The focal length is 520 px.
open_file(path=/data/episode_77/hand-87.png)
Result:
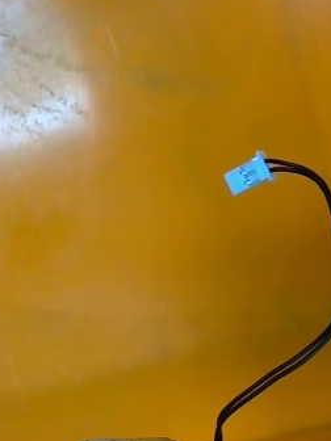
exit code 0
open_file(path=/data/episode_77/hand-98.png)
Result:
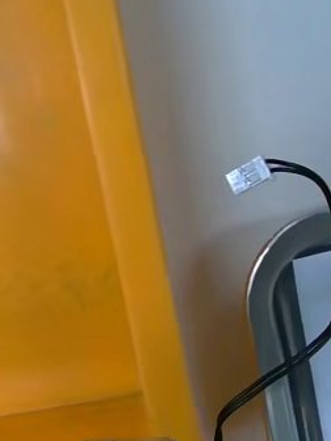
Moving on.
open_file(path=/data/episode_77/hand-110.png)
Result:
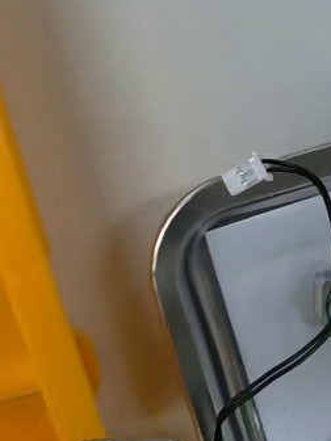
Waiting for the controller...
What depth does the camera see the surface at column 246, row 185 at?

approximately 20.1 centimetres

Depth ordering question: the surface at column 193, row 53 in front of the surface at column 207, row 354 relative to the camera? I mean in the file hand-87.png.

yes

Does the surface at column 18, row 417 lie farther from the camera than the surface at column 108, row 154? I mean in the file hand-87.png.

yes

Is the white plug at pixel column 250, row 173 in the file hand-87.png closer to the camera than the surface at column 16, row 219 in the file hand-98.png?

yes

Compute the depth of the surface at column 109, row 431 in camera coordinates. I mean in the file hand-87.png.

approximately 23.6 centimetres

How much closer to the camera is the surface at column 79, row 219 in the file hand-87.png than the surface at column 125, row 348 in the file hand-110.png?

3.4 centimetres

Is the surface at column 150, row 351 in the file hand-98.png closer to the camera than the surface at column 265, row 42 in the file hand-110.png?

yes

